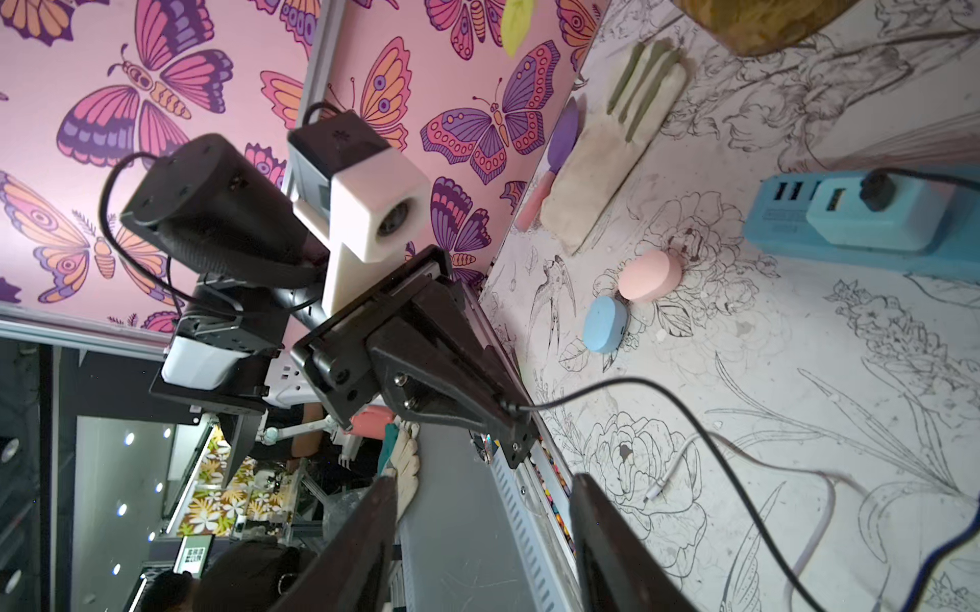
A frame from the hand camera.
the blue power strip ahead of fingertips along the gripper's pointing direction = 18 cm
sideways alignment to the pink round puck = Right: 16 cm
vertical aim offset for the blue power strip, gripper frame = Up: 2 cm
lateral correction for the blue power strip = Right
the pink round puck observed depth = 34 cm
